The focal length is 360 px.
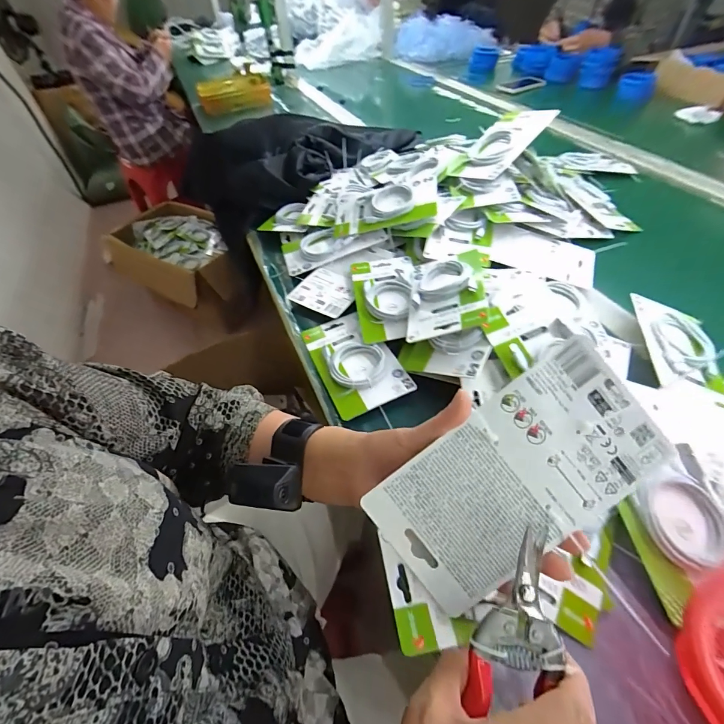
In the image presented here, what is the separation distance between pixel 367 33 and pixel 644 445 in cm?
197.3

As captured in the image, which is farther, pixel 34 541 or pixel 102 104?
pixel 102 104

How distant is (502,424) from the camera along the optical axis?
234mm

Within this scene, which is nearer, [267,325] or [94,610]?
[94,610]

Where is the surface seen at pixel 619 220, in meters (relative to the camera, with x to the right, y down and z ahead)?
(0.478, -0.263, 0.674)

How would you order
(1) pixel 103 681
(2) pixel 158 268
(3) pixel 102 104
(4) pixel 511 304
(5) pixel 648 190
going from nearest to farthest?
(1) pixel 103 681 → (4) pixel 511 304 → (5) pixel 648 190 → (2) pixel 158 268 → (3) pixel 102 104

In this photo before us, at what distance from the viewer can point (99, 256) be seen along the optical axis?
1.995 metres

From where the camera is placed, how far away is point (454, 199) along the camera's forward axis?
59.8 centimetres

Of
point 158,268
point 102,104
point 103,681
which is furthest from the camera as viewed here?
point 102,104

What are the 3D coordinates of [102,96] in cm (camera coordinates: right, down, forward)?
(-108.5, -111.0, 151.8)

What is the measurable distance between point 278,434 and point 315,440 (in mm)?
36

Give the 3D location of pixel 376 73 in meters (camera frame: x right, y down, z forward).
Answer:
(0.064, -1.259, 1.586)

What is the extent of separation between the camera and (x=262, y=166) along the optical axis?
2.354ft

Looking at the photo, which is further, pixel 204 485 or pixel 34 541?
pixel 204 485

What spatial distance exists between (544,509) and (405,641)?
16.9 centimetres

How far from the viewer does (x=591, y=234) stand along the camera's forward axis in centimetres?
65.1

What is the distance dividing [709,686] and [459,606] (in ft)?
0.474

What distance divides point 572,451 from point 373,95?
78.22 inches

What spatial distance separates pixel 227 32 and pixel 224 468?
2528 mm

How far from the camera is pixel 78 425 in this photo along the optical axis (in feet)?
0.784

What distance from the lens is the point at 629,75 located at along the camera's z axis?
3.658ft

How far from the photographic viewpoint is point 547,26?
1378 millimetres

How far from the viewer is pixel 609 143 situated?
887mm
